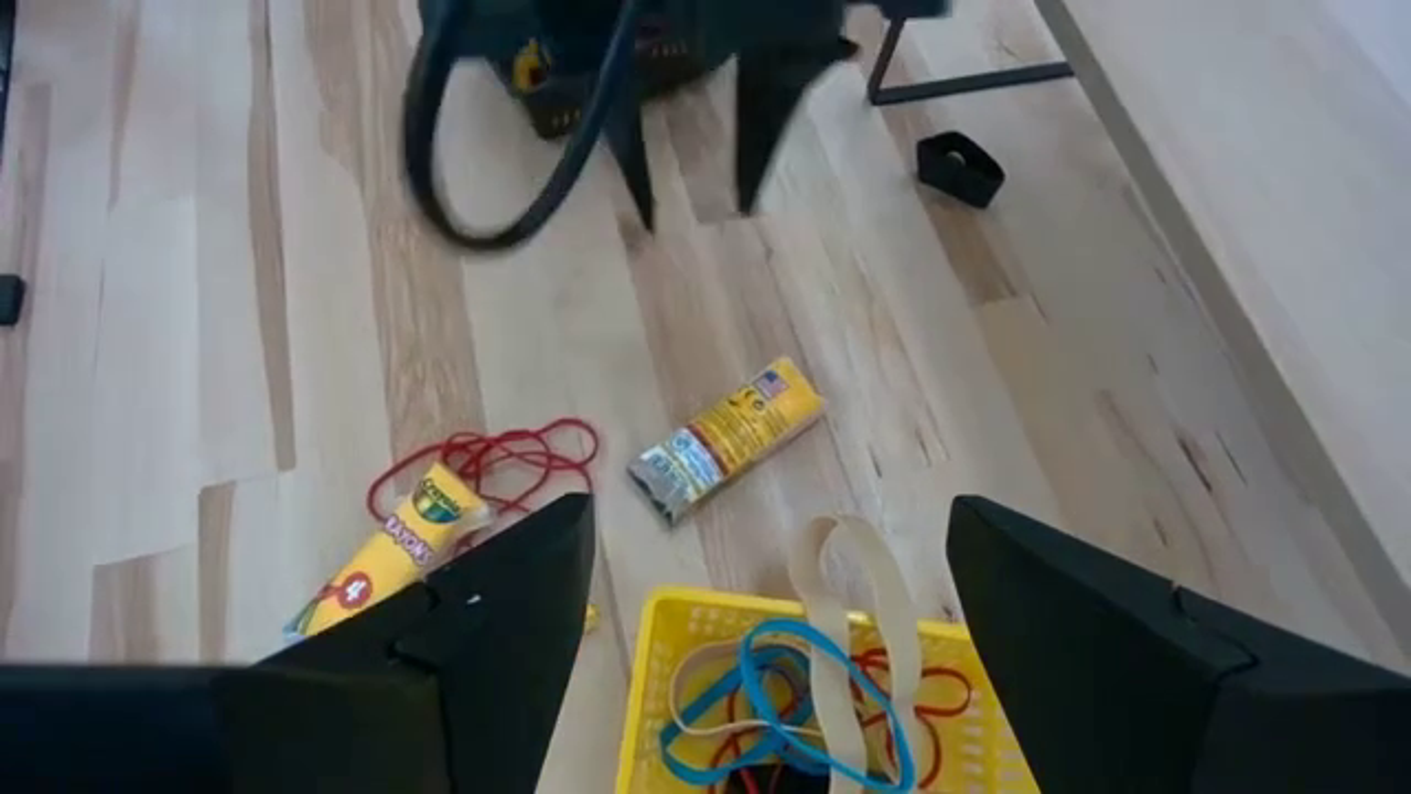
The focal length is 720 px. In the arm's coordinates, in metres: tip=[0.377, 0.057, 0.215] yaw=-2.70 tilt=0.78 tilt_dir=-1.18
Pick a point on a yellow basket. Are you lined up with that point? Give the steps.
Yellow basket: pixel (693, 616)
Going straight down, the gripper lands at: (708, 649)
Error right in the picture ~ -0.006 m
Error up in the picture ~ 0.010 m
Picture right, in the arm's axes = (cos(yaw), sin(yaw)) = (cos(-2.70), sin(-2.70)) = (-0.904, -0.427)
Picture up, in the arm's axes = (-sin(yaw), cos(yaw)) = (0.427, -0.904)
Move = error right * picture right + error up * picture up = -0.006 * (-0.904, -0.427) + 0.010 * (0.427, -0.904) = (0.010, -0.006) m
New position = tip + move = (0.377, 0.057) + (0.010, -0.006) = (0.387, 0.051) m
Distance to move = sqrt(0.010**2 + (-0.006)**2) = 0.012 m
Lined up (within 0.02 m)? 0.012 < 0.02, so yes
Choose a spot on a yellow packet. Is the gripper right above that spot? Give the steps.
Yellow packet: pixel (772, 409)
Going straight down, the gripper lands at: (708, 649)
Error right in the picture ~ 0.031 m
Error up in the picture ~ 0.107 m
Picture right, in the arm's axes = (cos(yaw), sin(yaw)) = (cos(-2.70), sin(-2.70)) = (-0.904, -0.427)
Picture up, in the arm's axes = (-sin(yaw), cos(yaw)) = (0.427, -0.904)
Move = error right * picture right + error up * picture up = 0.031 * (-0.904, -0.427) + 0.107 * (0.427, -0.904) = (0.018, -0.110) m
New position = tip + move = (0.377, 0.057) + (0.018, -0.110) = (0.395, -0.053) m
Distance to move = sqrt(0.018**2 + (-0.110)**2) = 0.111 m
Lined up (within 0.02 m)? 0.111 >= 0.02, so no
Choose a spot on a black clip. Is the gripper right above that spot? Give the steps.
Black clip: pixel (957, 166)
Going straight down, the gripper lands at: (708, 649)
Error right in the picture ~ 0.143 m
Error up in the picture ~ 0.260 m
Picture right, in the arm's axes = (cos(yaw), sin(yaw)) = (cos(-2.70), sin(-2.70)) = (-0.904, -0.427)
Picture up, in the arm's axes = (-sin(yaw), cos(yaw)) = (0.427, -0.904)
Move = error right * picture right + error up * picture up = 0.143 * (-0.904, -0.427) + 0.260 * (0.427, -0.904) = (-0.018, -0.296) m
New position = tip + move = (0.377, 0.057) + (-0.018, -0.296) = (0.359, -0.239) m
Distance to move = sqrt((-0.018)**2 + (-0.296)**2) = 0.297 m
Lined up (within 0.02 m)? 0.297 >= 0.02, so no
